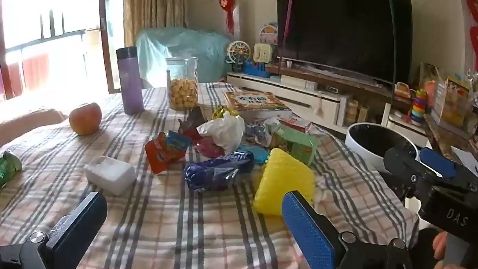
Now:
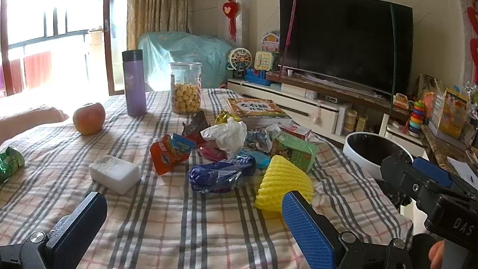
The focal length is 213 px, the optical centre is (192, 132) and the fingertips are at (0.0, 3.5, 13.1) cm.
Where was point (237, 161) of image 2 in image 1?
[234, 158]
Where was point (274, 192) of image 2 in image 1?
[274, 189]
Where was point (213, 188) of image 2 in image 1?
[210, 186]
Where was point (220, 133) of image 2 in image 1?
[217, 128]
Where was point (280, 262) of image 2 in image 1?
[280, 263]
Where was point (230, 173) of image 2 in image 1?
[227, 170]
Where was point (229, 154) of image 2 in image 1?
[226, 150]
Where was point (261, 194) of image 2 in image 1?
[260, 192]
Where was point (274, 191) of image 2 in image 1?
[274, 189]
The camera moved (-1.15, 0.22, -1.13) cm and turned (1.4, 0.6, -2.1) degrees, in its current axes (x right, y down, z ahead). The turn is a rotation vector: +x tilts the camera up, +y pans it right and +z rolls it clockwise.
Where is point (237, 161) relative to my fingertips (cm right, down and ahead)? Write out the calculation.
In image 1: (234, 158)
Lens distortion: small
Corrected for the turn = (234, 158) rotated by (-1.4, -0.6, 2.1) degrees = (231, 165)
Disparity in x = 231 - 237 = -6 px, too small to triangulate
Depth ~ 31.2 cm
Right of the camera ~ 6.7 cm
Down from the camera ~ 4.4 cm
From the fingertips = (right, down, depth) - fingertips = (6.7, 4.4, 31.2) - (0.0, 3.5, 13.1) = (6.7, 0.9, 18.1) cm
Between the fingers? no
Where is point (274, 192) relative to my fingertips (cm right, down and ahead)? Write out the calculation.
In image 1: (274, 189)
Lens distortion: small
Corrected for the turn = (274, 189) rotated by (-1.4, -0.6, 2.1) degrees = (270, 197)
Disparity in y = 197 - 192 = 5 px, too small to triangulate
Depth ~ 25.2 cm
Right of the camera ~ 10.5 cm
Down from the camera ~ 7.7 cm
From the fingertips = (right, down, depth) - fingertips = (10.5, 7.7, 25.2) - (0.0, 3.5, 13.1) = (10.5, 4.2, 12.1) cm
Between the fingers? no
